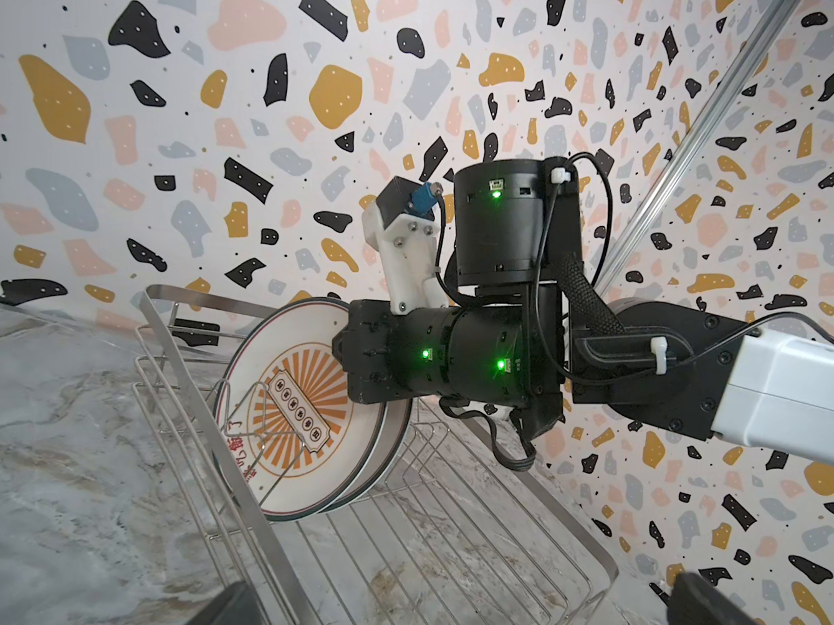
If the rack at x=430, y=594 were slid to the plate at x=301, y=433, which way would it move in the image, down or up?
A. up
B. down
A
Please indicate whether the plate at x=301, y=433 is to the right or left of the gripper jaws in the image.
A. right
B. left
B
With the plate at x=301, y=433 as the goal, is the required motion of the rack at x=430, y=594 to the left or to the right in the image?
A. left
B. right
A
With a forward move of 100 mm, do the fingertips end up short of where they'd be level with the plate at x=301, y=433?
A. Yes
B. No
A
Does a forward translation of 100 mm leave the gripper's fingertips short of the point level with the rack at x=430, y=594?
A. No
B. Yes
B
